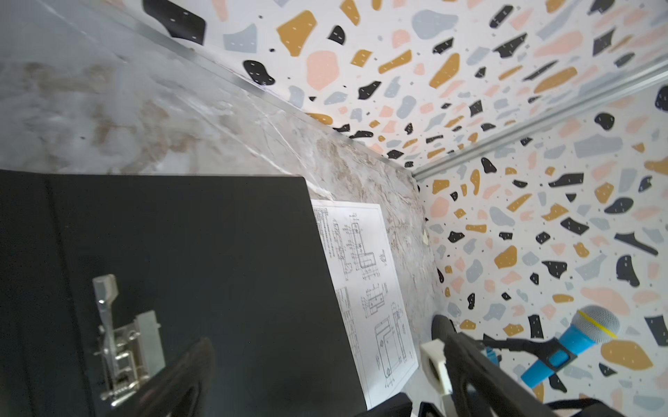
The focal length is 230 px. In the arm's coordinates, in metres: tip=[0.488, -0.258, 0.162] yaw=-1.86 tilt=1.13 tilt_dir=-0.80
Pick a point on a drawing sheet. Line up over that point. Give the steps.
Drawing sheet: pixel (351, 223)
Where the gripper would land: (193, 347)
Gap right in the image ≈ 0.207 m
Gap up in the image ≈ 0.164 m
Image right, in the arm's axes = (cos(yaw), sin(yaw)) = (cos(-1.86), sin(-1.86)) = (-0.285, -0.958)
Image up, in the arm's axes = (-sin(yaw), cos(yaw)) = (0.958, -0.285)
Move = gap right × image right + gap up × image up = 0.207 × (-0.285, -0.958) + 0.164 × (0.958, -0.285) = (0.098, -0.245) m
Target = tip + move = (0.488, -0.258) + (0.098, -0.245) = (0.586, -0.503) m
Length of the move = √(0.098² + (-0.245)²) = 0.264 m
Lined up already (within 0.02 m)? 0.264 ≥ 0.02, so no
